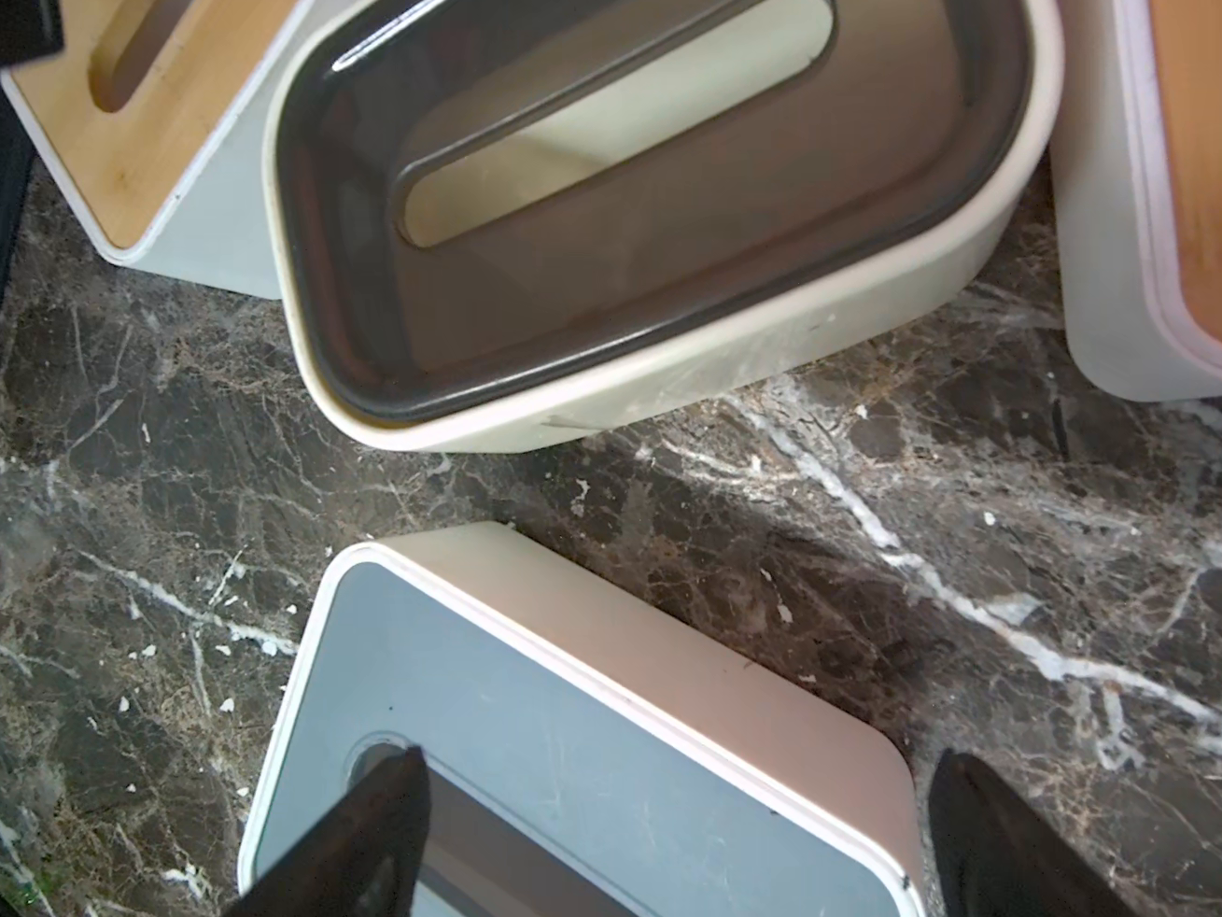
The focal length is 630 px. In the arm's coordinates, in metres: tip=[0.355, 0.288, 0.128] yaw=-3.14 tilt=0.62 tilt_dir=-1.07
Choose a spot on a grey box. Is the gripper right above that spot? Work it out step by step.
Grey box: at (521, 676)
Going straight down, the gripper lands at: (790, 624)
Offset right in the image: about -0.061 m
Offset up in the image: about -0.006 m
Image right, in the arm's axes = (cos(yaw), sin(yaw)) = (cos(-3.14), sin(-3.14)) = (-1.000, -0.002)
Image up, in the arm's axes = (-sin(yaw), cos(yaw)) = (0.002, -1.000)
Move = offset right * image right + offset up * image up = -0.061 * (-1.000, -0.002) + (-0.006) * (0.002, -1.000) = (0.061, 0.006) m
Goal = tip + move = (0.355, 0.288) + (0.061, 0.006) = (0.416, 0.294) m
Distance to move = sqrt(0.061^2 + 0.006^2) = 0.061 m
Lined up (within 0.02 m)? 0.061 >= 0.02, so no
